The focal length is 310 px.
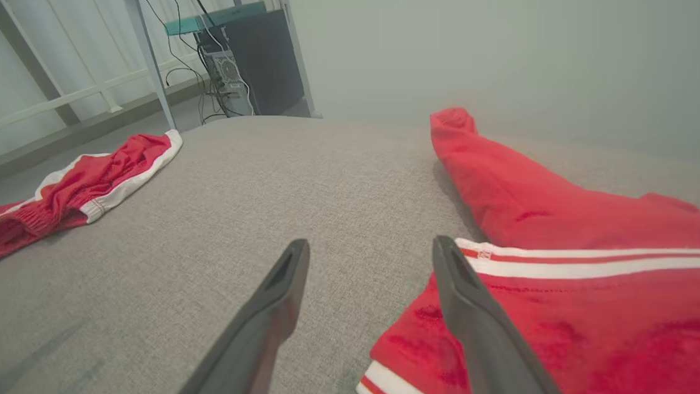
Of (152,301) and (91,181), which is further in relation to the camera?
(91,181)

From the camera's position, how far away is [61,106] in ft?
5.227

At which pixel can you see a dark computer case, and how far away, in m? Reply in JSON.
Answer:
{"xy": [260, 63], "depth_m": 1.388}

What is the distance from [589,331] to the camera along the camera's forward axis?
0.299ft

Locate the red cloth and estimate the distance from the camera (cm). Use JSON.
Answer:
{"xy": [592, 218], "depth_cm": 12.7}

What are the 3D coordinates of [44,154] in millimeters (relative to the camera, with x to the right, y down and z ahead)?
(-1391, -195, 1438)

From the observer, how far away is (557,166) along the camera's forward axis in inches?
10.15

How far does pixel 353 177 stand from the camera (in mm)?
292

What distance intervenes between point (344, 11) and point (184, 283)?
26.21 inches

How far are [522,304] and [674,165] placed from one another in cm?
25.2

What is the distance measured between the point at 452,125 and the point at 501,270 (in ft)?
0.539

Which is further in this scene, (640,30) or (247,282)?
(640,30)

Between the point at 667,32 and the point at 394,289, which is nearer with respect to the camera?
the point at 394,289

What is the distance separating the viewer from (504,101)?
0.584 metres

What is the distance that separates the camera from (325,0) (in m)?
0.702

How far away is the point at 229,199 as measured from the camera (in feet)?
0.975

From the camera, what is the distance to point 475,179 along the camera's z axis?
0.189 meters

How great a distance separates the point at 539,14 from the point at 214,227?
57.0 centimetres

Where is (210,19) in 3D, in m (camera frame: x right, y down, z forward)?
(-0.480, -0.611, 1.121)
